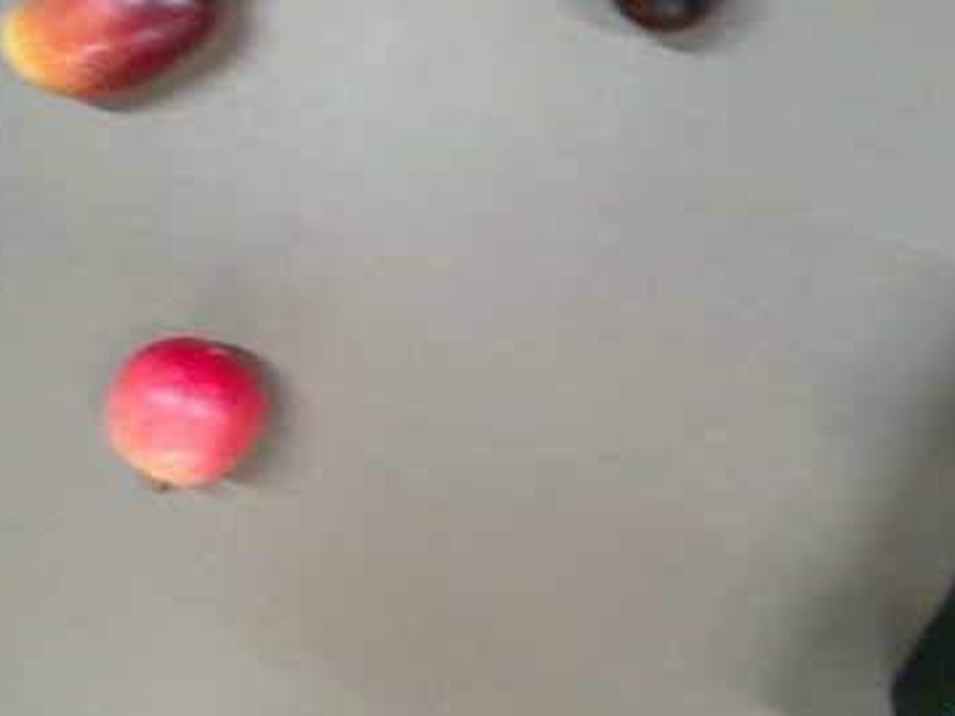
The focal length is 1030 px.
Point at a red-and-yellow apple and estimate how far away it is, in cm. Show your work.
Position in the image: (187, 400)
Opposite edges: (129, 462), (236, 355)
Size in pixels = sqrt((236 - 129)^2 + (462 - 355)^2) = 151 px
Actual size: about 8.0 cm
Depth = focal length * actual size / size in pixels = 1030 * 8.0 / 151 = 54.6 cm
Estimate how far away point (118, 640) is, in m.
0.649
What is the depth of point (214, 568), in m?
0.622
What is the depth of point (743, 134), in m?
0.502
